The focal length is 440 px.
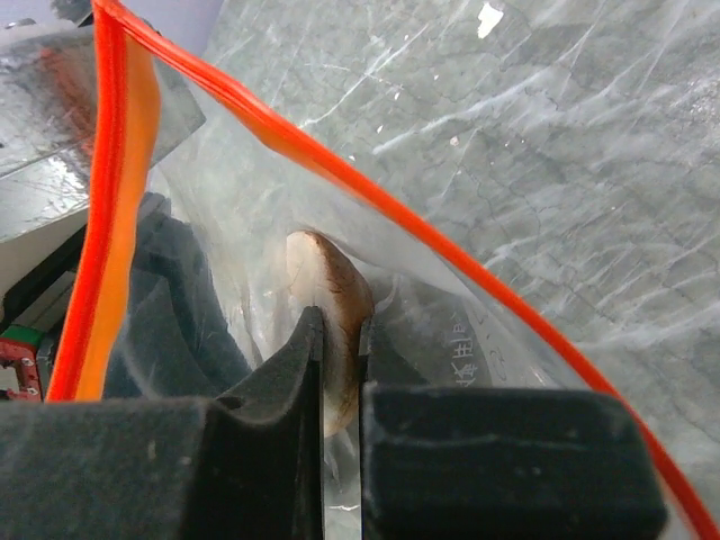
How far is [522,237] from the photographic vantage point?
0.14 metres

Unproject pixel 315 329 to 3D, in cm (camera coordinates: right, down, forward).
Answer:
(-1.5, 1.7, 12.3)

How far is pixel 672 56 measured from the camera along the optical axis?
4.52 inches

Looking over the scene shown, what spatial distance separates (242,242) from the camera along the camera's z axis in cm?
28.2

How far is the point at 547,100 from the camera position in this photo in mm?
140

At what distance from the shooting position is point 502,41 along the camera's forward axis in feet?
0.52

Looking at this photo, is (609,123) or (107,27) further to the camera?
(609,123)

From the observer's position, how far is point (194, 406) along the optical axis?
0.110ft

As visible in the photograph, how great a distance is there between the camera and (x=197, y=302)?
13.9 cm

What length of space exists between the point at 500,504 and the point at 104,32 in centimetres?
9.0

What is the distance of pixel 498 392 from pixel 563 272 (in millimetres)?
105

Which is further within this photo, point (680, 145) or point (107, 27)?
point (680, 145)

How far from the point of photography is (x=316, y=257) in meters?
0.14

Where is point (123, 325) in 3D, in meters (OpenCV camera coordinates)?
(-0.058, 0.014, 0.104)

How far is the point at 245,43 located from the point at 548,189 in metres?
0.30

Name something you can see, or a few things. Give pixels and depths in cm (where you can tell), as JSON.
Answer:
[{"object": "fake food", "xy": [329, 276], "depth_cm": 14.0}, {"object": "zip-top bag", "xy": [428, 298], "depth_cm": 16.4}, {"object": "orange zip", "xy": [338, 180]}]

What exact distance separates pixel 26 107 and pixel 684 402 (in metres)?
0.14

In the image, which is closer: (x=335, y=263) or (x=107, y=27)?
(x=107, y=27)
